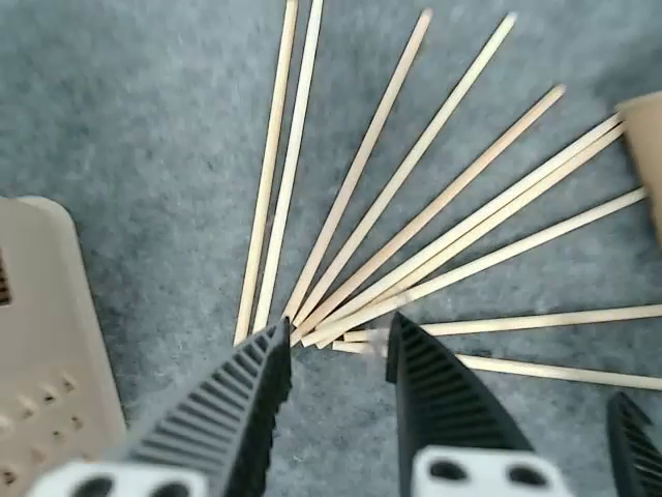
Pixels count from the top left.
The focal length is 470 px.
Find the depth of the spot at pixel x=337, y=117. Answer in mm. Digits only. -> 190
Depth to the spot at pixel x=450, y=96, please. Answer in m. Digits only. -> 0.191
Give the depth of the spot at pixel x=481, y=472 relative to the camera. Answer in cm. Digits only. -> 6.7
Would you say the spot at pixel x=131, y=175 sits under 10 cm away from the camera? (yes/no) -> no
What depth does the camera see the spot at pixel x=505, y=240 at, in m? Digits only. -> 0.201
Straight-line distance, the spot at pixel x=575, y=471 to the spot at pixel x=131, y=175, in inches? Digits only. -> 9.2
